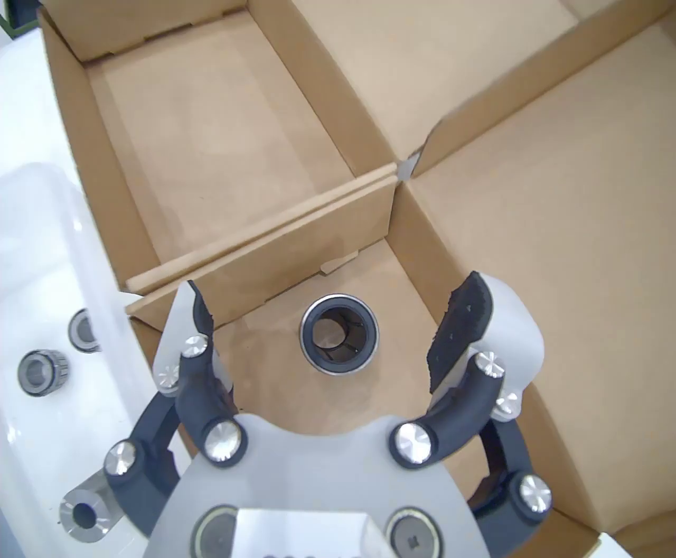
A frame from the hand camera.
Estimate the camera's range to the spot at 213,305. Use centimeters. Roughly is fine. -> 19
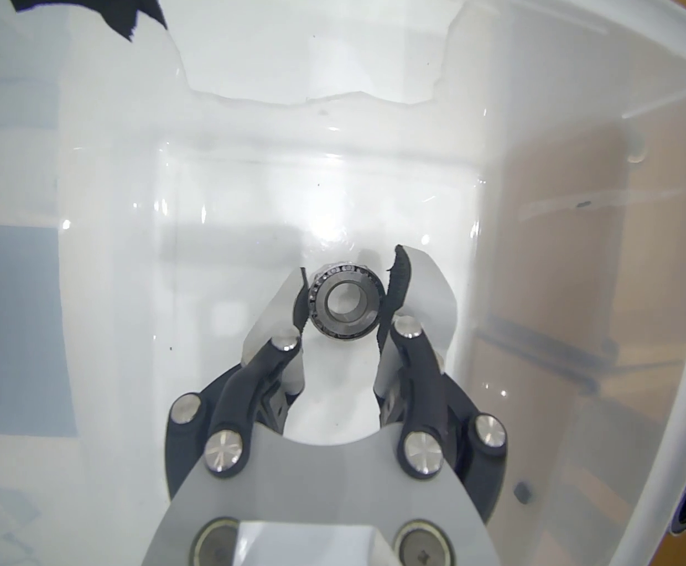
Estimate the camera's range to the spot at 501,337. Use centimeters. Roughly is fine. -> 13
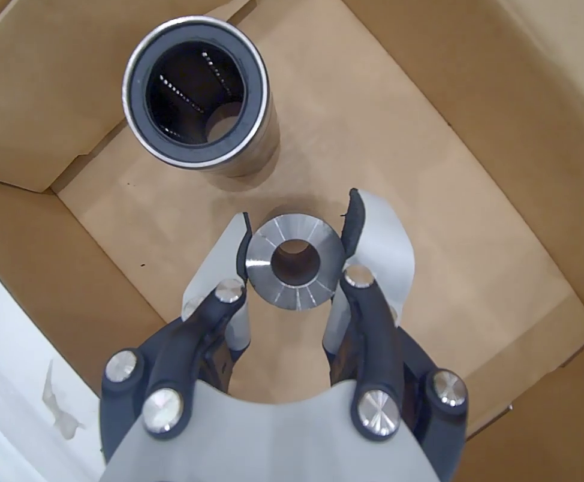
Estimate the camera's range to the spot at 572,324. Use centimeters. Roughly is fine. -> 17
